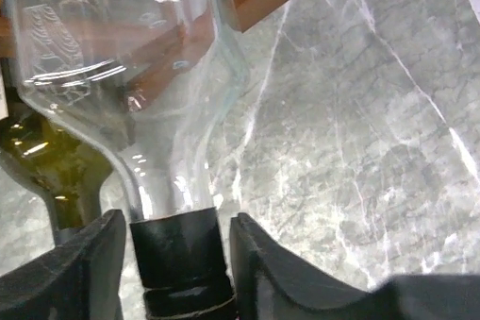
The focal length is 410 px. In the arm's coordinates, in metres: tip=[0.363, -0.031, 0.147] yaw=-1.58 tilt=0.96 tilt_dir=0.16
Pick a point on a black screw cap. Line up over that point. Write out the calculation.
Black screw cap: pixel (182, 265)
Going straight down, the gripper lands at: (177, 221)
Error right in the image ≈ 0.010 m
Error up in the image ≈ -0.011 m
Image right, in the arm's axes = (cos(yaw), sin(yaw)) = (cos(-1.58), sin(-1.58)) = (-0.009, -1.000)
Image up, in the arm's axes = (-sin(yaw), cos(yaw)) = (1.000, -0.009)
Move = error right × image right + error up × image up = 0.010 × (-0.009, -1.000) + (-0.011) × (1.000, -0.009) = (-0.011, -0.010) m
Goal = tip + move = (0.363, -0.031) + (-0.011, -0.010) = (0.352, -0.041) m
Length of the move = √((-0.011)² + (-0.010)²) = 0.015 m
Already lined up (within 0.02 m)? 0.015 < 0.02, so yes
